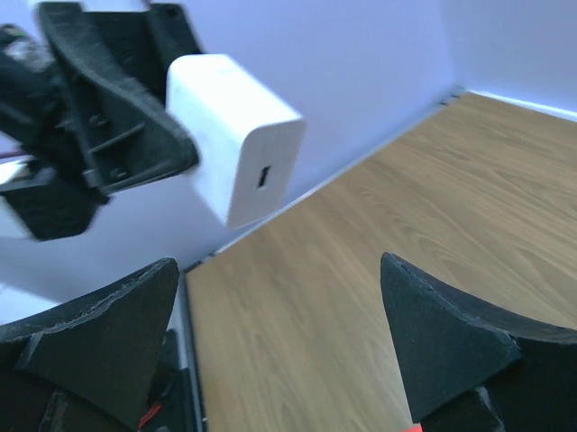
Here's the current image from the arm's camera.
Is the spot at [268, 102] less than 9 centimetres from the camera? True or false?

False.

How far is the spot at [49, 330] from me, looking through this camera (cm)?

Depth: 7.6 centimetres.

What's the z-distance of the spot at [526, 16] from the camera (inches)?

Approximately 22.0 inches.

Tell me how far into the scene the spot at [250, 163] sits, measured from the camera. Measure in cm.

Roughly 13.4 centimetres from the viewpoint.

